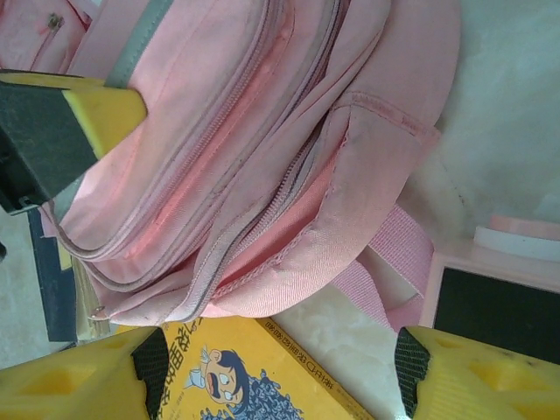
Query: What is the depth value of pixel (510,40)?
1: 161 mm 2: 262 mm
Result: 1
Query: Say which is more distant from the camera: pixel (382,172) or pixel (442,237).
1: pixel (382,172) 2: pixel (442,237)
Result: 2
Query: Find the distance between pixel (213,199) and pixel (292,231).
1: 46 mm 2: 91 mm
Result: 1
Query: What distance separates pixel (59,169) from the camera?
1: 336 mm 2: 168 mm
Result: 2
Query: distance camera pixel (64,128)
1: 161 mm 2: 269 mm
Result: 1
